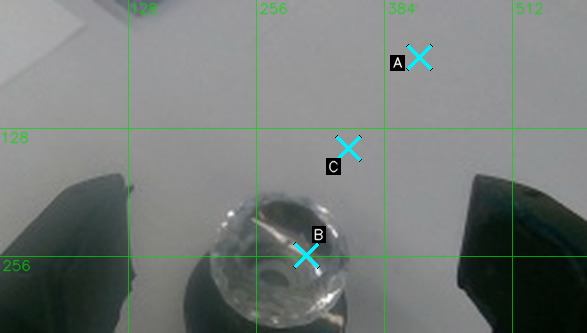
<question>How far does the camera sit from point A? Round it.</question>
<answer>Measured from the camera, point A is 26 centimeters away.</answer>
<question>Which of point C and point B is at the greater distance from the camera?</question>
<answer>Of point C and point B, the one farther from the camera is point C.</answer>
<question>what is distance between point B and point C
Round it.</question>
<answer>The distance from point B to point C is 10 centimeters.</answer>
